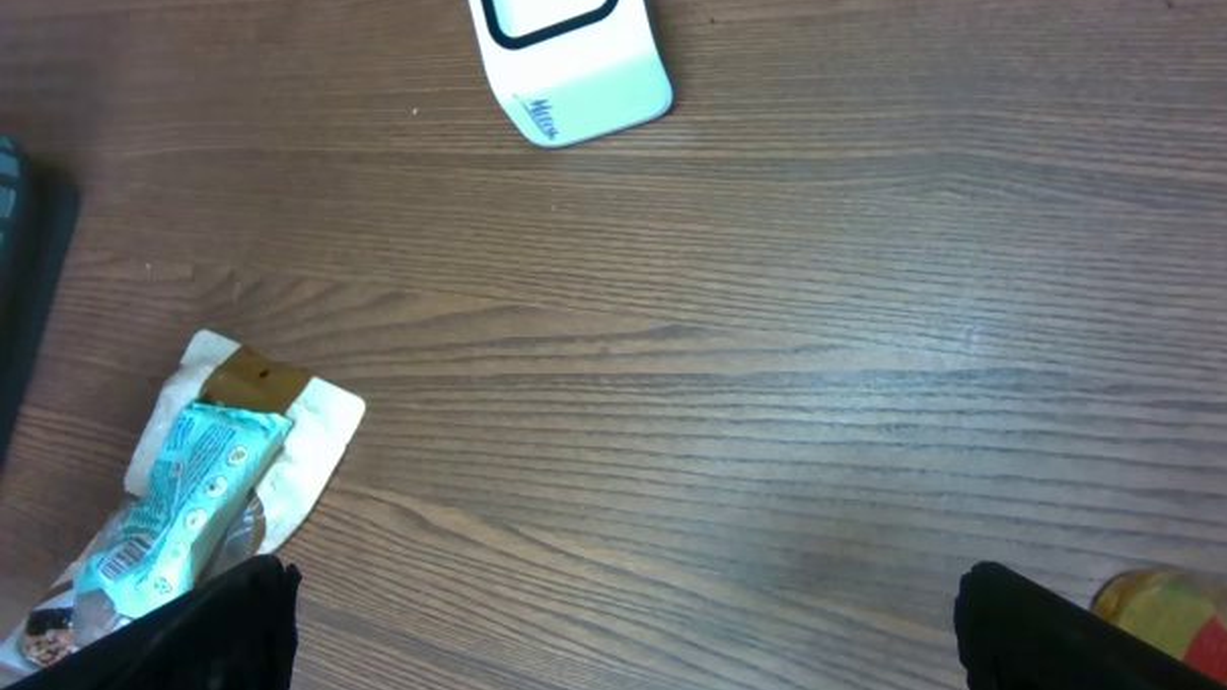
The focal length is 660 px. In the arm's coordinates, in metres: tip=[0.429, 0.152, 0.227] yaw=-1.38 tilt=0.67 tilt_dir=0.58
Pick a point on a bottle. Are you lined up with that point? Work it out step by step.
Bottle: pixel (1201, 605)
Going straight down, the gripper lands at: (783, 510)
Error right in the image ≈ 0.154 m
Error up in the image ≈ -0.031 m
Image right, in the arm's axes = (cos(yaw), sin(yaw)) = (cos(-1.38), sin(-1.38)) = (0.190, -0.982)
Image up, in the arm's axes = (-sin(yaw), cos(yaw)) = (0.982, 0.190)
Move = error right × image right + error up × image up = 0.154 × (0.190, -0.982) + (-0.031) × (0.982, 0.190) = (-0.001, -0.157) m
Target = tip + move = (0.429, 0.152) + (-0.001, -0.157) = (0.428, -0.005) m
Length of the move = √((-0.001)² + (-0.157)²) = 0.157 m
Lined up (within 0.02 m)? 0.157 ≥ 0.02, so no
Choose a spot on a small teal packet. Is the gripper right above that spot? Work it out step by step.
Small teal packet: pixel (151, 557)
Going straight down, the gripper lands at: (783, 510)
Error right in the image ≈ -0.338 m
Error up in the image ≈ -0.031 m
Image right, in the arm's axes = (cos(yaw), sin(yaw)) = (cos(-1.38), sin(-1.38)) = (0.190, -0.982)
Image up, in the arm's axes = (-sin(yaw), cos(yaw)) = (0.982, 0.190)
Move = error right × image right + error up × image up = -0.338 × (0.190, -0.982) + (-0.031) × (0.982, 0.190) = (-0.095, 0.326) m
Target = tip + move = (0.429, 0.152) + (-0.095, 0.326) = (0.334, 0.478) m
Length of the move = √((-0.095)² + 0.326²) = 0.340 m
Lined up (within 0.02 m)? 0.340 ≥ 0.02, so no
